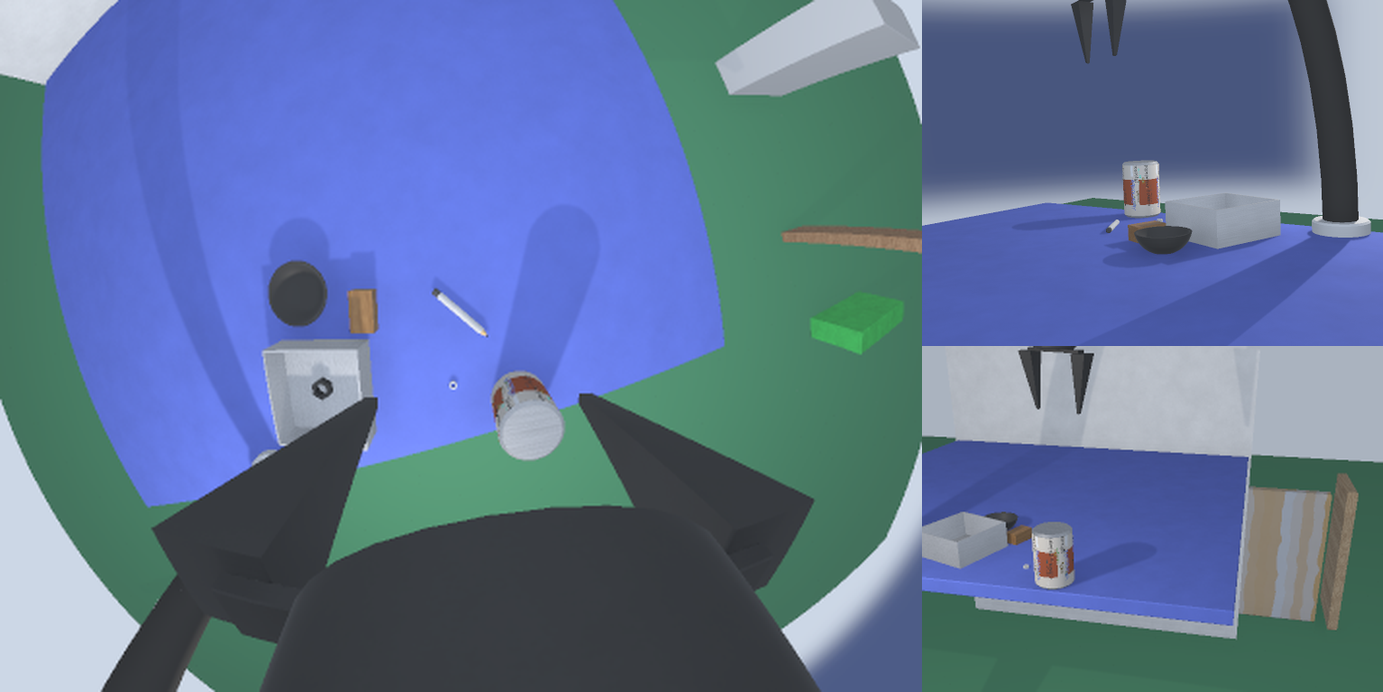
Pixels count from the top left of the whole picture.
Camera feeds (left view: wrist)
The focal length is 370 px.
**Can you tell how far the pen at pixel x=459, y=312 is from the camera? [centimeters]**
45.1 centimeters from the camera.

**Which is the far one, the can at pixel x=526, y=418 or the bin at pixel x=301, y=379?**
I think the bin.

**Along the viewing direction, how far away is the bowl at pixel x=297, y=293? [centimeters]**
The depth is 44.9 centimeters.

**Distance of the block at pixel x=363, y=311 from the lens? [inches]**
It's about 17.1 inches away.

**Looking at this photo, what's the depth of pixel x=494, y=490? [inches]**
The camera is 56.8 inches from pixel x=494, y=490.

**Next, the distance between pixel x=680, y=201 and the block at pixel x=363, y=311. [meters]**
About 0.456 meters apart.

